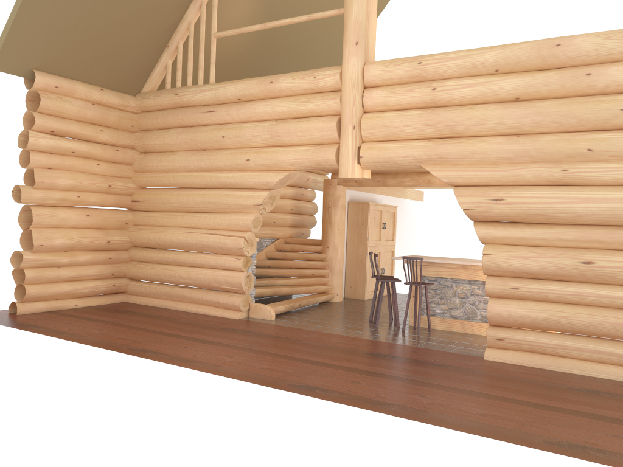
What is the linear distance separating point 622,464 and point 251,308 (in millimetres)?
6942

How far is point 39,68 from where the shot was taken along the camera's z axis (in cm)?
969

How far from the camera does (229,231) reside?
1030cm

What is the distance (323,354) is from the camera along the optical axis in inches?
296

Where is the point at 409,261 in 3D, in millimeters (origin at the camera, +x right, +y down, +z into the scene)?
(1693, 477, 9296)

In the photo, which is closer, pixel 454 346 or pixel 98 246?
pixel 454 346

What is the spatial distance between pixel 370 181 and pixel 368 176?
3.15m

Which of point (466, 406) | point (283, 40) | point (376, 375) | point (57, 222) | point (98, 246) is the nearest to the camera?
point (466, 406)

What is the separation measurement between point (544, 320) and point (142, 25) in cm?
884

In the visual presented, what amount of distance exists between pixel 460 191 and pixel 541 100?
165 cm

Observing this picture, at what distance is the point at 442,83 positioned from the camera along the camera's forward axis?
26.7 feet

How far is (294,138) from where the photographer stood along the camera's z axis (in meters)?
9.44

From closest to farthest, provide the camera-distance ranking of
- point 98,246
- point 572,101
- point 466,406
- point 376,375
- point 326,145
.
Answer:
1. point 466,406
2. point 376,375
3. point 572,101
4. point 326,145
5. point 98,246

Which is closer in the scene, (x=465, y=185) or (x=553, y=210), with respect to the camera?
(x=553, y=210)

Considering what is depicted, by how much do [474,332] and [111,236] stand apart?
736 cm

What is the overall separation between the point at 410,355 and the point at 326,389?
2139 mm

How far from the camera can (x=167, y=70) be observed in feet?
37.0

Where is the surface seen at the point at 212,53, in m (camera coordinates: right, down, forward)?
(-1.95, -3.55, 10.64)

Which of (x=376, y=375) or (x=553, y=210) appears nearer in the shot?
(x=376, y=375)

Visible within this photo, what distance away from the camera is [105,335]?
27.0 ft

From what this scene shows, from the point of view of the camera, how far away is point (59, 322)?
29.7ft

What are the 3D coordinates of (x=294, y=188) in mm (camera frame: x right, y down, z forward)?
(-438, -1130, 13634)

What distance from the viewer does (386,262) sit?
566 inches
